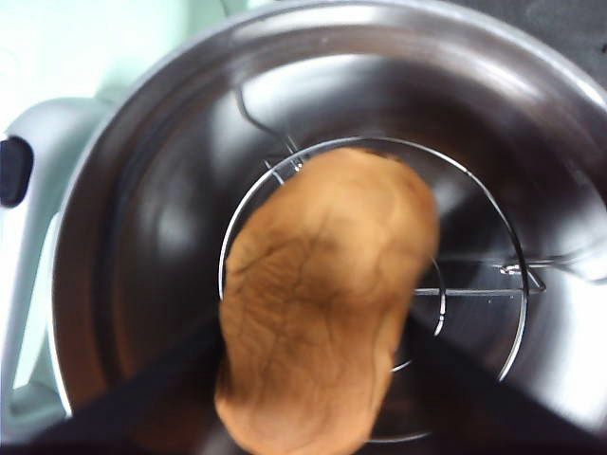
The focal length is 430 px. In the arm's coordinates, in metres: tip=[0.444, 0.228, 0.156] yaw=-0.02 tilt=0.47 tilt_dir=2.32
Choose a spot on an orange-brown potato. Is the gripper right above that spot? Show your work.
Orange-brown potato: pixel (322, 304)
Where the gripper would land: (314, 328)
Gap right in the image ≈ 0.010 m
Gap up in the image ≈ 0.012 m
Image right, in the arm's axes = (cos(yaw), sin(yaw)) = (cos(-0.02), sin(-0.02)) = (1.000, -0.020)
Image up, in the arm's axes = (-sin(yaw), cos(yaw)) = (0.020, 1.000)
Move = gap right × image right + gap up × image up = 0.010 × (1.000, -0.020) + 0.012 × (0.020, 1.000) = (0.010, 0.012) m
Target = tip + move = (0.444, 0.228) + (0.010, 0.012) = (0.454, 0.240) m
Length of the move = √(0.010² + 0.012²) = 0.016 m
Lined up (within 0.02 m)? 0.016 < 0.02, so yes
